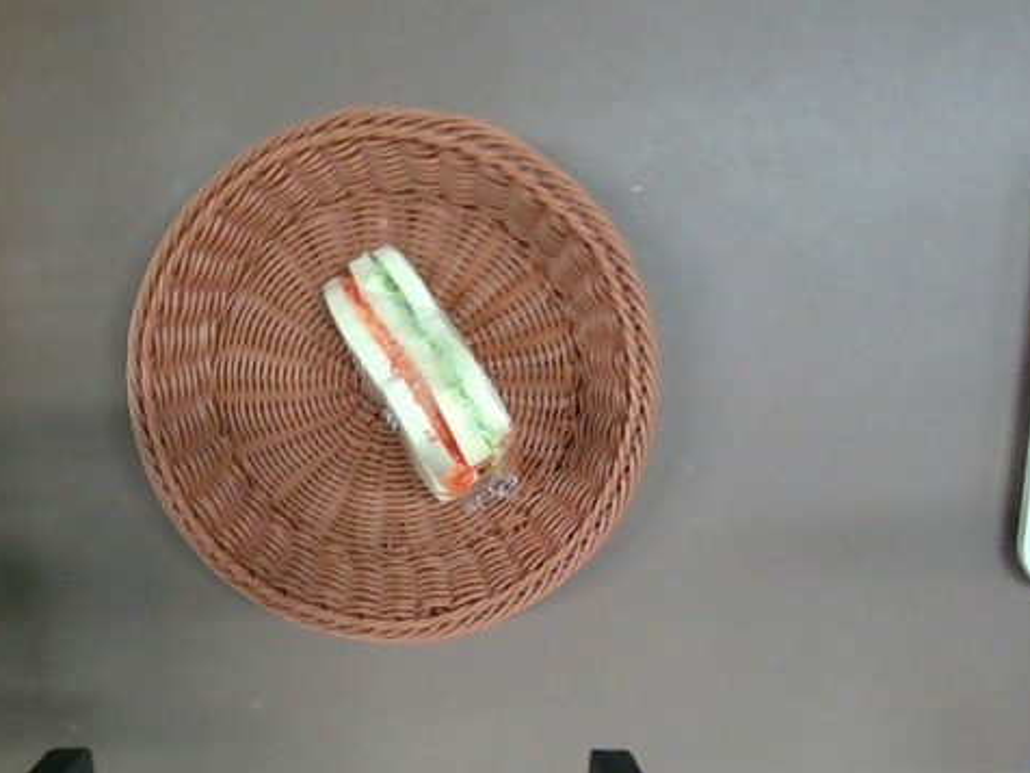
Determine the physical width of the basket. Answer in mm. No need to be exact. Tell me briefly.
Just about 292 millimetres.
What is the depth value of the basket, in mm? No need to be exact. Answer in a sentence.
Its depth is about 515 millimetres.
For this image, determine the depth of the sandwich. Answer in mm. No need to be exact. Answer in a sentence.
It's about 419 millimetres away.
